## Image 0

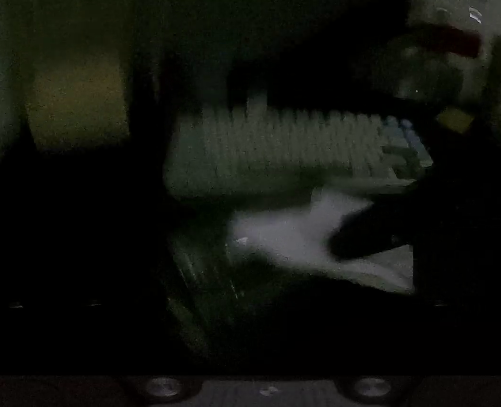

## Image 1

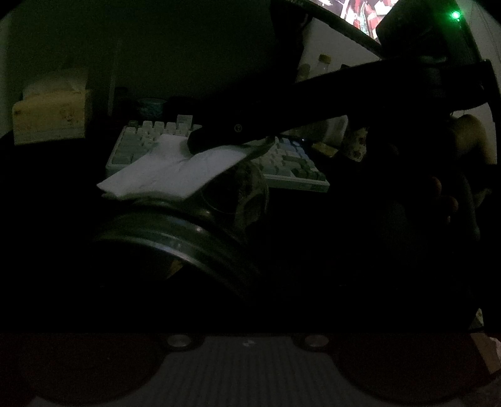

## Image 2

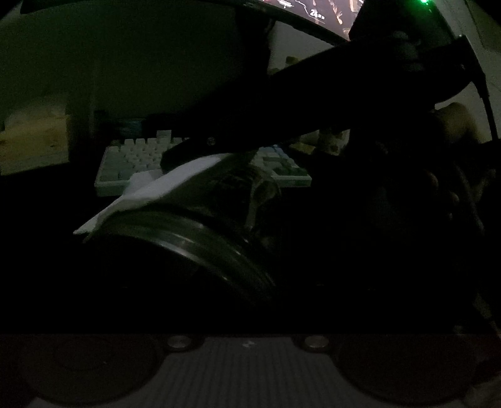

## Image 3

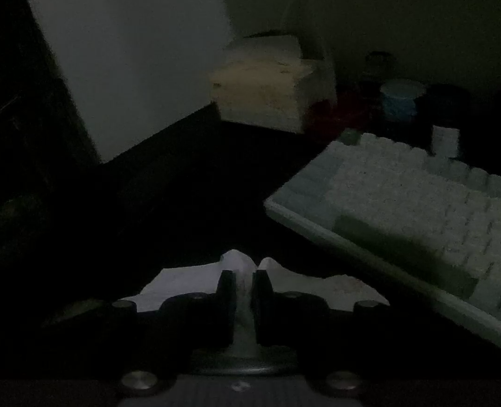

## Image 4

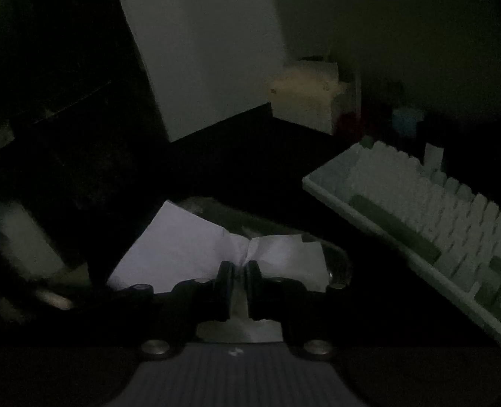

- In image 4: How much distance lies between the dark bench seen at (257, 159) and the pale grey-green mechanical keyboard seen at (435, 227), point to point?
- I'd say 28.1 cm.
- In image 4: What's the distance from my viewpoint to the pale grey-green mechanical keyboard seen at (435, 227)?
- Its depth is about 23.4 cm.
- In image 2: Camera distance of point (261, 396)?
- Somewhere near 4.4 cm.
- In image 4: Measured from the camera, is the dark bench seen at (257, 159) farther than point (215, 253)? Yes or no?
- Yes.
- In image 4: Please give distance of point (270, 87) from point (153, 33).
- That's roughly 78.2 cm.
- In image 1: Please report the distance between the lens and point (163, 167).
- Its depth is about 11.2 cm.
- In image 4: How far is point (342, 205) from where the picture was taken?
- Point (342, 205) sits about 29.5 cm away.
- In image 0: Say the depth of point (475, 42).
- Looks like 47.6 cm.
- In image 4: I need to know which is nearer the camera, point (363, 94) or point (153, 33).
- Point (363, 94) is nearer.
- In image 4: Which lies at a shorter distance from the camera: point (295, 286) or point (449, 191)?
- Should be point (295, 286).
